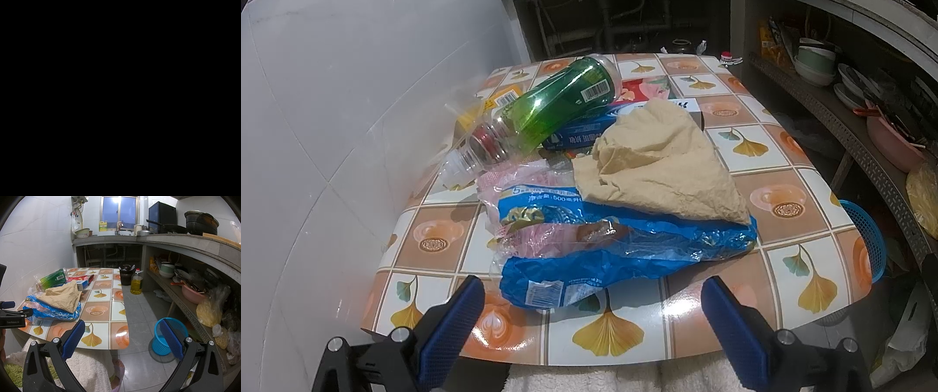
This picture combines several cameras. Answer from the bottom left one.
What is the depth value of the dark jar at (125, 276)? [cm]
Close to 137.2 centimeters.

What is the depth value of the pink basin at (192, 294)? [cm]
Close to 48.3 centimeters.

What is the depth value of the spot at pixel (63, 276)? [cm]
Close to 35.1 centimeters.

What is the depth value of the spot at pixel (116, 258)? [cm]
Close to 152.4 centimeters.

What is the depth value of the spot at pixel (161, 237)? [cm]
Close to 54.9 centimeters.

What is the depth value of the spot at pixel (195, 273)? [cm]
Close to 63.7 centimeters.

